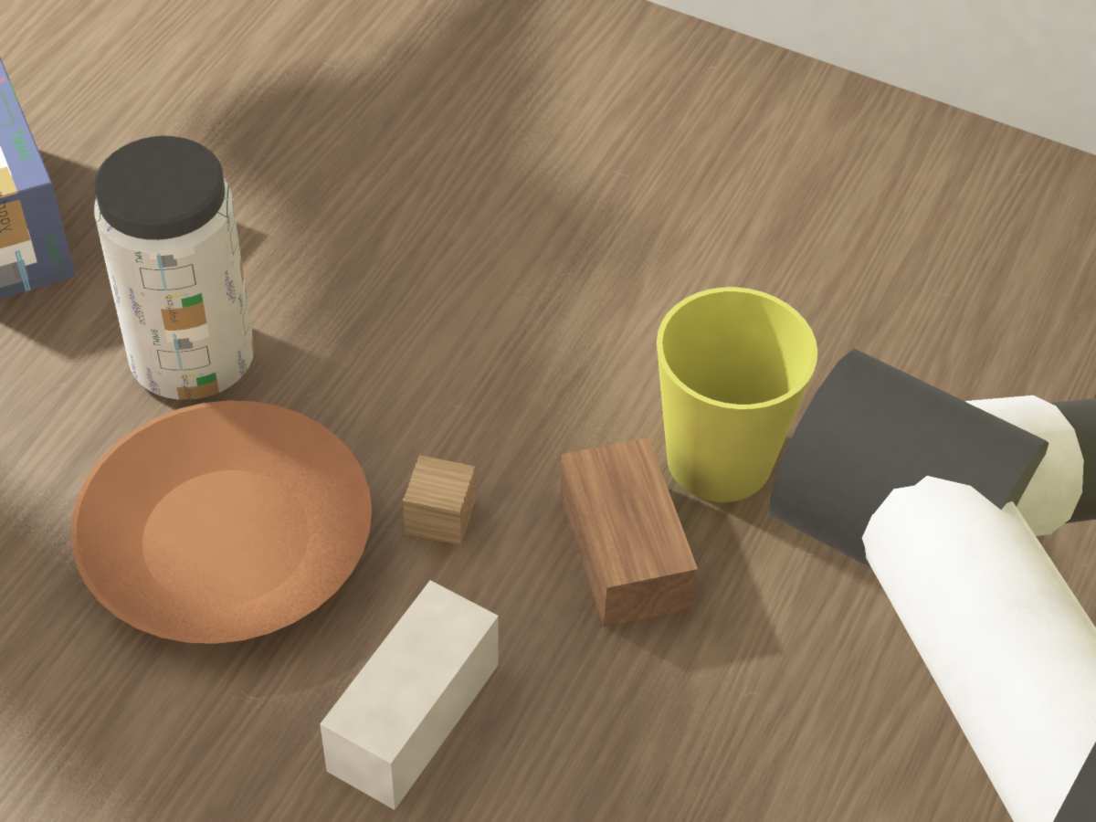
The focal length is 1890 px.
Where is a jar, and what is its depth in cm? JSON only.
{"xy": [174, 266], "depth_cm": 100.2}
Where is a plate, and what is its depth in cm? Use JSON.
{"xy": [221, 521], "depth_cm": 103.6}
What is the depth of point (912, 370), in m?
1.122
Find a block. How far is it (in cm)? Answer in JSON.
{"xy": [627, 532], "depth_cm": 99.7}
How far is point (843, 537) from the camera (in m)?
0.763
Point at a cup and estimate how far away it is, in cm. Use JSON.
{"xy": [736, 369], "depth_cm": 106.3}
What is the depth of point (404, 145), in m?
1.233
